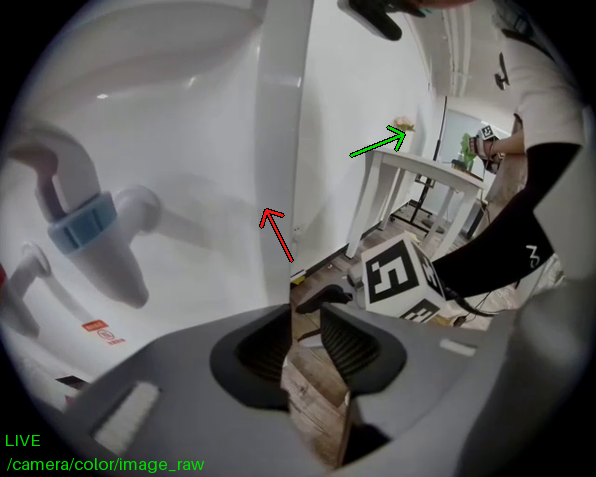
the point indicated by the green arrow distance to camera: 733 mm
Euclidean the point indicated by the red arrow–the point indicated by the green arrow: 1241 mm
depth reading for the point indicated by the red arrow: 76 mm
